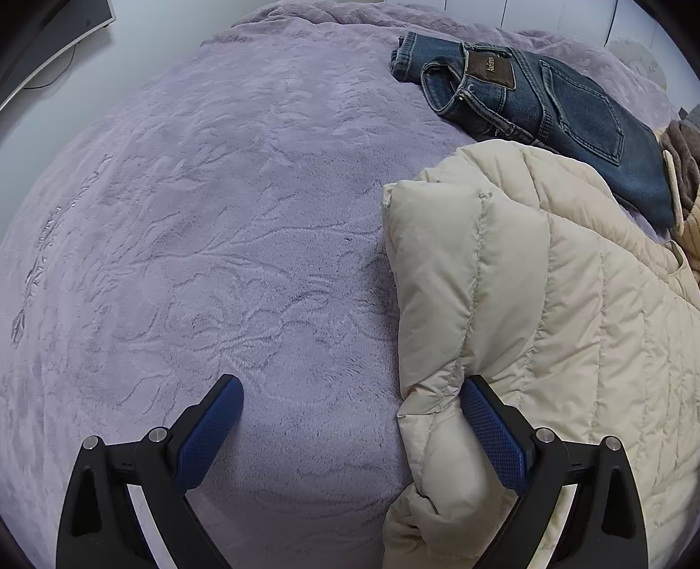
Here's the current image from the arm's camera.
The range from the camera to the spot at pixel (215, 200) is 154 millimetres.
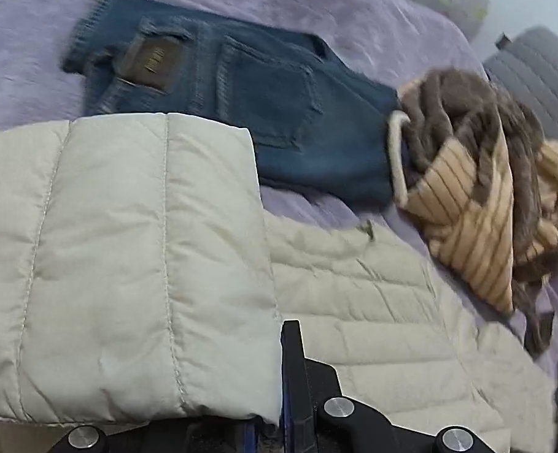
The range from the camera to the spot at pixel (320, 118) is 455 millimetres.
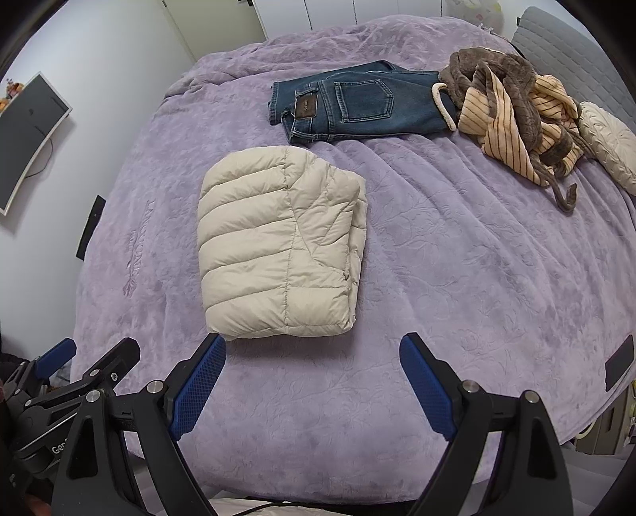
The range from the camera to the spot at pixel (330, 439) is 263 millimetres.
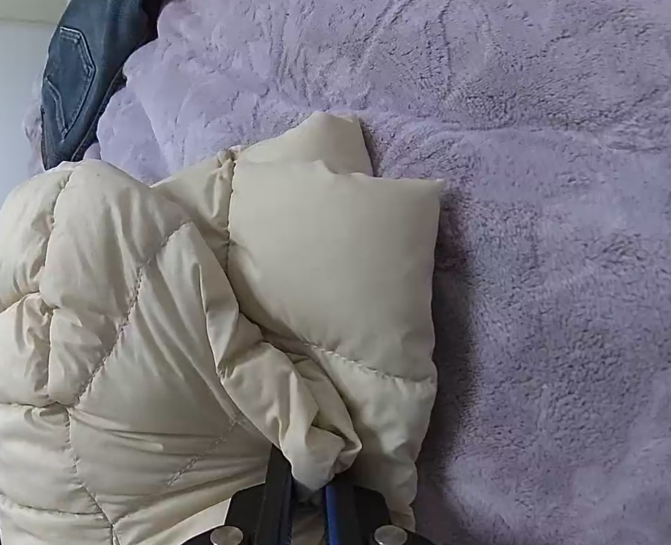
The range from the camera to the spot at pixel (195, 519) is 105 millimetres.
